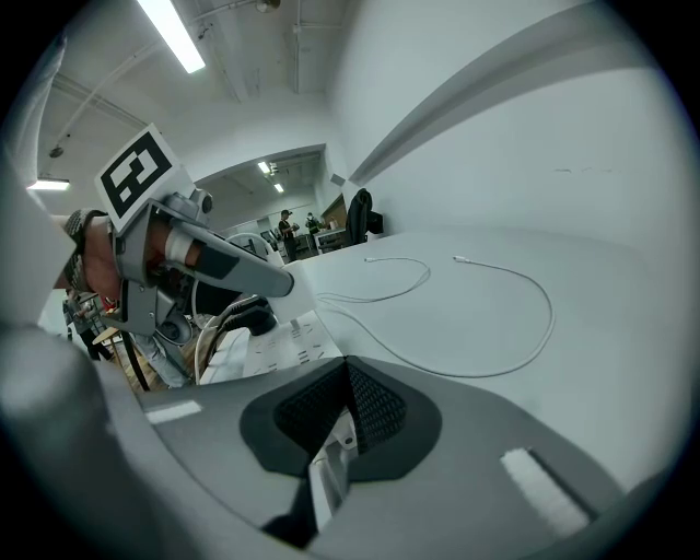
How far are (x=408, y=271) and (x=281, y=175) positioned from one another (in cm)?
561.0

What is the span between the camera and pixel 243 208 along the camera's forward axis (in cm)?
441.1

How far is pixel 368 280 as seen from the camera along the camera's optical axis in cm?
35.0

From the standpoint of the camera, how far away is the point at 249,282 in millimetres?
119

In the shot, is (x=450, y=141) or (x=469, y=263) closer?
(x=469, y=263)

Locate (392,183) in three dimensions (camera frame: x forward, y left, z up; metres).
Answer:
(1.540, -0.438, 0.973)

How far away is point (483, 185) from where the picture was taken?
26.18 inches

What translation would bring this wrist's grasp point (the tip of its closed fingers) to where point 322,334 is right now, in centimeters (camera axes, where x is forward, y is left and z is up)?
(6.3, 2.3, -0.8)

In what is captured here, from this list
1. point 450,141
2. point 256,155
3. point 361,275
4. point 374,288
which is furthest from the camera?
point 256,155

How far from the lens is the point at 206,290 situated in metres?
0.13

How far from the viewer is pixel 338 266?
1.728ft

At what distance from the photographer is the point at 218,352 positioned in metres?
0.20

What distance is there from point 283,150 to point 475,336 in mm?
2951

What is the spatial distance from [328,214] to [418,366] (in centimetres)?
521.9

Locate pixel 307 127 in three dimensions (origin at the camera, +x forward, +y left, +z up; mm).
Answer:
(1980, 650, 2321)

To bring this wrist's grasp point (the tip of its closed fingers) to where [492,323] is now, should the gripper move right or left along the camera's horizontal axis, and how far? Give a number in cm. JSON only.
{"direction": "right", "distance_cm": 16.5}

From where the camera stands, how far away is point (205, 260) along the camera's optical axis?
9.6 cm

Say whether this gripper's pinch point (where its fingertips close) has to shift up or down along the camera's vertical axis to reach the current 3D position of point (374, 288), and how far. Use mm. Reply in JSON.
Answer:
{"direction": "up", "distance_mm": 32}

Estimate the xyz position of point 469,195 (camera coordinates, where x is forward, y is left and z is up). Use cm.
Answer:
(77.7, -70.2, 47.9)

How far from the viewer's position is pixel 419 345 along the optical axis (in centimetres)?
15.2

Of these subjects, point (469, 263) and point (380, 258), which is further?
point (380, 258)

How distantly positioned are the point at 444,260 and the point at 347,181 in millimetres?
2510

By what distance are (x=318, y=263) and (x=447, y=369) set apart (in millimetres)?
590

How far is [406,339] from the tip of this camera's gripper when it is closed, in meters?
0.09

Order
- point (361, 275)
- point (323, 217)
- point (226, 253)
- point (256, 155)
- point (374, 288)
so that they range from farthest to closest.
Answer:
1. point (323, 217)
2. point (256, 155)
3. point (361, 275)
4. point (374, 288)
5. point (226, 253)

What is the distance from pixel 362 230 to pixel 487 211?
108.0 centimetres

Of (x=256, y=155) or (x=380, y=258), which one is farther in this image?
(x=256, y=155)
